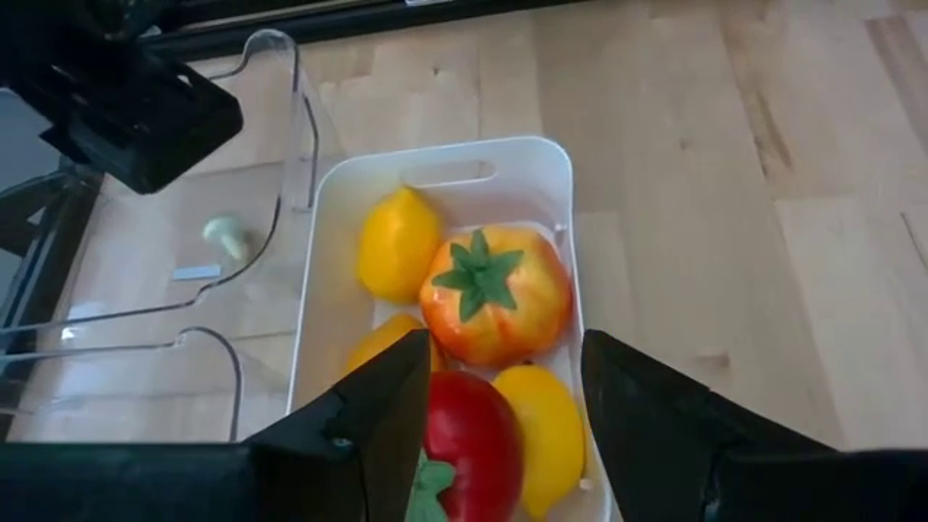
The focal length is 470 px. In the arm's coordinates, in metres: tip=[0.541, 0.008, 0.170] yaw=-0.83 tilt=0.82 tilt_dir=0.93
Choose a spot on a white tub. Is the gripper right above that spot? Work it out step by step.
White tub: at (434, 166)
Where the gripper would land: (544, 421)
Error right in the image: about -0.050 m
Error up in the image: about 0.137 m
Image right, in the arm's axes = (cos(yaw), sin(yaw)) = (cos(-0.83), sin(-0.83)) = (0.675, -0.738)
Image up, in the arm's axes = (-sin(yaw), cos(yaw)) = (0.738, 0.675)
Move = error right * image right + error up * image up = -0.050 * (0.675, -0.738) + 0.137 * (0.738, 0.675) = (0.067, 0.129) m
Goal = tip + move = (0.541, 0.008) + (0.067, 0.129) = (0.608, 0.137) m
Distance to move = sqrt(0.067^2 + 0.129^2) = 0.145 m
Lined up (within 0.02 m)? 0.145 >= 0.02, so no
